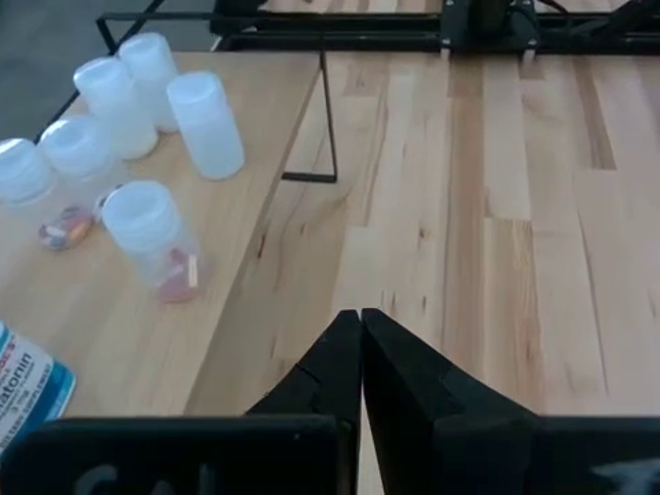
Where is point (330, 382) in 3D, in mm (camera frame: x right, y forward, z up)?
(0, 68, -21)

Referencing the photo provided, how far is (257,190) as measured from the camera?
0.933 ft

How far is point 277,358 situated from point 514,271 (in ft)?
0.738

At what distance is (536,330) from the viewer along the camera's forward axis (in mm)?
369

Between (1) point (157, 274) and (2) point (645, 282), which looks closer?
(1) point (157, 274)

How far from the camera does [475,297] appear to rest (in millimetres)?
392

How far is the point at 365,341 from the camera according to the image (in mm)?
88

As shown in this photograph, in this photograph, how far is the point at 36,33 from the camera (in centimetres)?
267.0

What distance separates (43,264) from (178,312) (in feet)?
0.322

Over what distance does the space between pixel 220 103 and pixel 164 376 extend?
0.507ft

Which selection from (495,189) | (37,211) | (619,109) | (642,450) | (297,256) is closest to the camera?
(642,450)

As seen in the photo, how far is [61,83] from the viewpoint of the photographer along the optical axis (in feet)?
7.486

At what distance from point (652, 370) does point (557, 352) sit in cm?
6.7

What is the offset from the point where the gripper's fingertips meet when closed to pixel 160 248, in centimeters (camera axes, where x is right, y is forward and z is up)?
(-9.3, 11.3, 2.0)

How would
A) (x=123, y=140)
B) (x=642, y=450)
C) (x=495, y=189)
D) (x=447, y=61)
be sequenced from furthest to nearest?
(x=447, y=61) → (x=495, y=189) → (x=123, y=140) → (x=642, y=450)

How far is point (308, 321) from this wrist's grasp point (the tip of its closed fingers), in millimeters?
285

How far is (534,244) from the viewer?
0.422 m

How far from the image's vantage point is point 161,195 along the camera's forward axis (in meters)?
0.222

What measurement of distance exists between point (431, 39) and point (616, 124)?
0.261 m

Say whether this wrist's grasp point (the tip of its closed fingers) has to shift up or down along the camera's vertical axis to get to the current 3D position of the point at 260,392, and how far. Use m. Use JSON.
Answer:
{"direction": "down", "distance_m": 0.096}

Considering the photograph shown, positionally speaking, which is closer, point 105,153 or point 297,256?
point 105,153

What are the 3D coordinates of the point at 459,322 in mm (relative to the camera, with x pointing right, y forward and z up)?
(109, 379, -63)

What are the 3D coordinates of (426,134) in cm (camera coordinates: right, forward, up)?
(11.3, 52.8, 13.3)

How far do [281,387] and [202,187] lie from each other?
0.798 feet

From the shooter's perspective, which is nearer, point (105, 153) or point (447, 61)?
point (105, 153)

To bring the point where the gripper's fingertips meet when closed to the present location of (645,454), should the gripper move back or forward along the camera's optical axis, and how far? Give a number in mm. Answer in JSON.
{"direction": "back", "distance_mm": 74}

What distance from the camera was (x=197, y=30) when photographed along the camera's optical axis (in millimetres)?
2383
